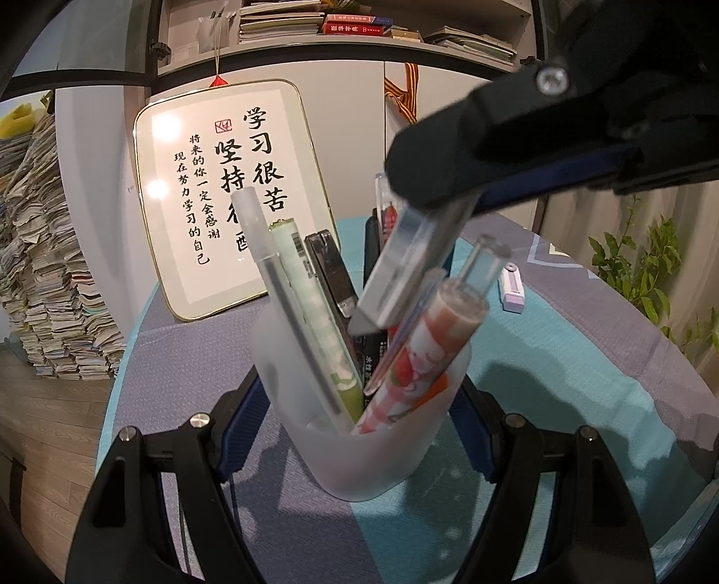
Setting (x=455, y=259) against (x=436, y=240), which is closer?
(x=436, y=240)

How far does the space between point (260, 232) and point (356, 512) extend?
139mm

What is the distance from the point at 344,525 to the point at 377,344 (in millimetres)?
98

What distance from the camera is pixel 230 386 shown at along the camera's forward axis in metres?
0.174

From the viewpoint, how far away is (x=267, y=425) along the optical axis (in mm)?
151

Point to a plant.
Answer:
(637, 269)

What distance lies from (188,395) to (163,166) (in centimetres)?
21.1

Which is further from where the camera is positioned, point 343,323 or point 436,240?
point 343,323

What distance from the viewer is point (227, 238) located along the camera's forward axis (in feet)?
0.782

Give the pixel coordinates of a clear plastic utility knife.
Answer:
[404, 269]

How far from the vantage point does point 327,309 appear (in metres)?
0.106

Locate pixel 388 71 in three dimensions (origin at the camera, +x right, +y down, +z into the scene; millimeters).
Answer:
(59, -473, 444)

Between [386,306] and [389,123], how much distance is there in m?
0.585

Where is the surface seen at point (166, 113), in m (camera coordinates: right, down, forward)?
(-0.201, -0.186, 0.184)

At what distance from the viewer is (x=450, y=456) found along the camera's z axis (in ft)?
0.438

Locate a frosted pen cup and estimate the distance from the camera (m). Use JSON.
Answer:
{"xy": [382, 449], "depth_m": 0.079}

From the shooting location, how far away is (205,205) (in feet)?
0.734

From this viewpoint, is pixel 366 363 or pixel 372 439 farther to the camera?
pixel 366 363

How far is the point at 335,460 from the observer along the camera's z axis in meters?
0.082

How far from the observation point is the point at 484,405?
8.1cm
